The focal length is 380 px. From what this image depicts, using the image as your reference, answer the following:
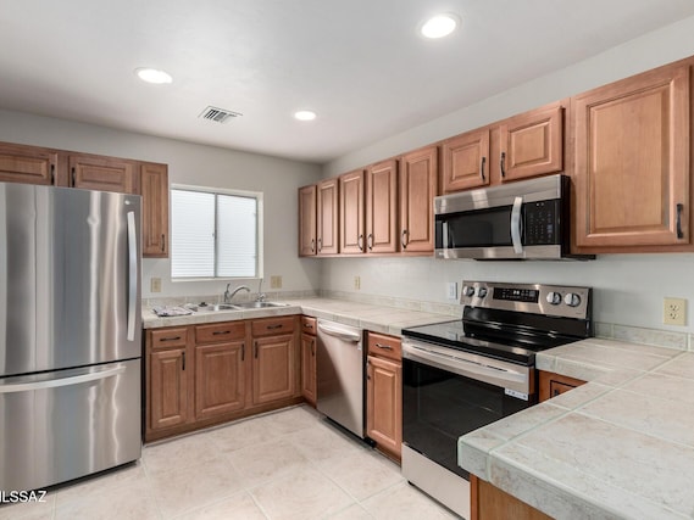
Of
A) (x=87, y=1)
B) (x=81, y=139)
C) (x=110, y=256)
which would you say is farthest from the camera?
(x=81, y=139)

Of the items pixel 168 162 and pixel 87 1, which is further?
pixel 168 162

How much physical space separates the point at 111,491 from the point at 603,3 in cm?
352

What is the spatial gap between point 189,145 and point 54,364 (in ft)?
7.14

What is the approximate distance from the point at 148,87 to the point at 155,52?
46 centimetres

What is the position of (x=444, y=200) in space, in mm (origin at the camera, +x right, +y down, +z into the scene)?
(616, -380, 2446)

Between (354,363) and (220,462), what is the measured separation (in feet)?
3.62

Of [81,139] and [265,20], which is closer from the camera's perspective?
[265,20]

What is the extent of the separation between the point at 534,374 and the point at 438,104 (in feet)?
6.34

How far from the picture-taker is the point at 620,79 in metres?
1.93

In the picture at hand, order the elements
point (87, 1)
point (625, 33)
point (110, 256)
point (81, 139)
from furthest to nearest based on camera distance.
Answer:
point (81, 139) → point (110, 256) → point (625, 33) → point (87, 1)

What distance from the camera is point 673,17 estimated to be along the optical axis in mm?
1817

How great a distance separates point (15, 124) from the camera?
106 inches

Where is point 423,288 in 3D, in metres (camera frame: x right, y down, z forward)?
(0.62, 0.23, 3.12)

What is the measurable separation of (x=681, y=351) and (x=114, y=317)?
3034 millimetres

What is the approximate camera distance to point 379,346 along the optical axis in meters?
2.56

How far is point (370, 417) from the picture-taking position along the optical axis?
103 inches

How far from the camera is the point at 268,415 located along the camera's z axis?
3.22 m

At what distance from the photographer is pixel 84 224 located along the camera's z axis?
2218 mm

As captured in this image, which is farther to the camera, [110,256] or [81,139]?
[81,139]

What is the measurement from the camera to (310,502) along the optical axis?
209cm

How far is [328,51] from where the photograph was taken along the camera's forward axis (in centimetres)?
203

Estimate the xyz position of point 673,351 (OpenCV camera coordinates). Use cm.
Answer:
(151, 42, 182)
